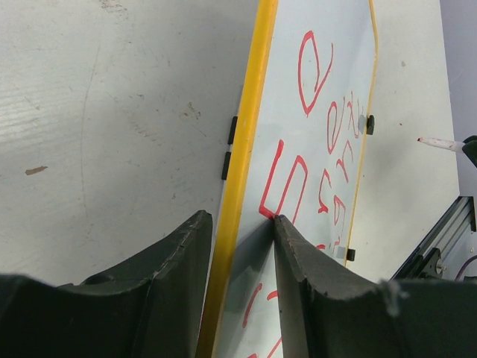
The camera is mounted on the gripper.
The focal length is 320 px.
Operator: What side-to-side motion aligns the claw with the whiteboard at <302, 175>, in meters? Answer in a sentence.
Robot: Relative to the jaws, the side-to-side position of the whiteboard at <302, 175> is 0.032 m to the right.
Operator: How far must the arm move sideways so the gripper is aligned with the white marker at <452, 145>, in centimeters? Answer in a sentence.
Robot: Measured sideways from the fingers, the position of the white marker at <452, 145> is 19.8 cm to the right.
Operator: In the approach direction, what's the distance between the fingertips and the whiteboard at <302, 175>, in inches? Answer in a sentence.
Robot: Along the tool axis, the whiteboard at <302, 175> sits beyond the tool tip by 1.3 in.
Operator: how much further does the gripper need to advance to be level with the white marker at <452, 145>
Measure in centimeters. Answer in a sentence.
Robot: The approach depth from the fingertips to the white marker at <452, 145> is about 14.6 cm.
